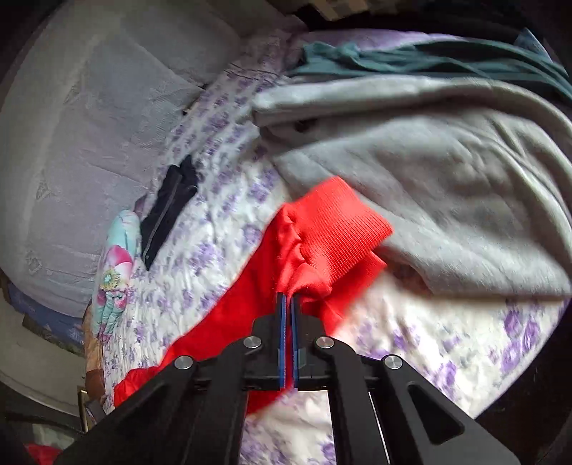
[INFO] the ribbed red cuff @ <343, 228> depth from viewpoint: 13 centimetres
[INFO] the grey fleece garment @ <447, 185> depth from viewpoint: 12 centimetres
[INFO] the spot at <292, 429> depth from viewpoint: 13 centimetres
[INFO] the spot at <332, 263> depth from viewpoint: 13 centimetres
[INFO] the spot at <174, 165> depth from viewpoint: 56 centimetres
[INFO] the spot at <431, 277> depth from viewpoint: 11 centimetres
